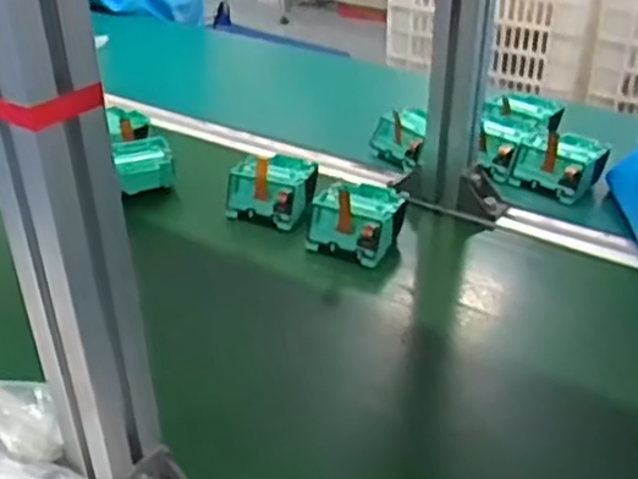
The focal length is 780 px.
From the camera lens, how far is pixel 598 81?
1.551 metres

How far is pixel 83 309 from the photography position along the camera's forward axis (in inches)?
14.99

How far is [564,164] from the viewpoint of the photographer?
2.568 ft

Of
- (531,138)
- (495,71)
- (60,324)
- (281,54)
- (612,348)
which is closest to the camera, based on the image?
(60,324)

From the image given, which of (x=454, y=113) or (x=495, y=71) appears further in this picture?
(x=495, y=71)

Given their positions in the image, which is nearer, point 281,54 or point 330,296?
point 330,296

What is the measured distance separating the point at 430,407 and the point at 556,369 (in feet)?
0.419

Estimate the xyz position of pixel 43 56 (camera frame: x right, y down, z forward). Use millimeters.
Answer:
(-113, -74, 322)

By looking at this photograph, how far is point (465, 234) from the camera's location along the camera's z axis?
0.774 metres

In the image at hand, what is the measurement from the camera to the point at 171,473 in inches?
18.18

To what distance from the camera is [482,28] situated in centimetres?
69.1

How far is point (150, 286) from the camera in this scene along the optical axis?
2.138 feet

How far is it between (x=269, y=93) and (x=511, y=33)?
586 mm

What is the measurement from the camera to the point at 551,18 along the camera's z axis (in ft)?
5.142

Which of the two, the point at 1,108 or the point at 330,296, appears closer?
the point at 1,108

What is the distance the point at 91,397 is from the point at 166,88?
3.874ft

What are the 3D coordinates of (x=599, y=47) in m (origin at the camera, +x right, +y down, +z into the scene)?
(0.540, -0.369, 1.540)

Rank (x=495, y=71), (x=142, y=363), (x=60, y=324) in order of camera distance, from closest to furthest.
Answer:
(x=60, y=324), (x=142, y=363), (x=495, y=71)

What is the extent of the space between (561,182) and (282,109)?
1.199 meters

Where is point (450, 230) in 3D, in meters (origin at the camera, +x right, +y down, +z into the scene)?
(0.129, -0.008, 0.775)

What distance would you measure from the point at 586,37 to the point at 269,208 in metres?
1.038

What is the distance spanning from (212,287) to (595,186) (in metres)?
0.418

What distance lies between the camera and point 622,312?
25.97 inches
